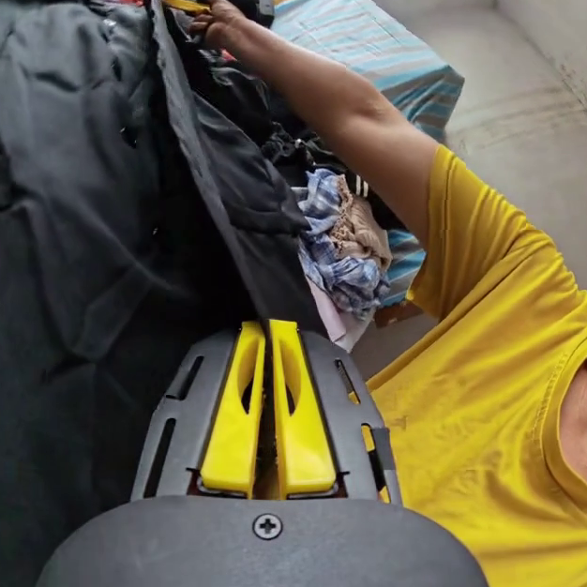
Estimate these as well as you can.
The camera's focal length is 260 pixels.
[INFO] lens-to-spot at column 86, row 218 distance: 0.139 m
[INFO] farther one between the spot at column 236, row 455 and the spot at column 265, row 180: the spot at column 265, row 180
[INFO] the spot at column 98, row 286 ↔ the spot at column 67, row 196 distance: 0.068 m
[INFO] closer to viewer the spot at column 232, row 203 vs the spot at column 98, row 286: the spot at column 98, row 286
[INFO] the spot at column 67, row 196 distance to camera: 0.127 m
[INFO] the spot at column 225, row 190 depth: 0.354 m
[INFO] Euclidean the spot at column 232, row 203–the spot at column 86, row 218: 0.236 m
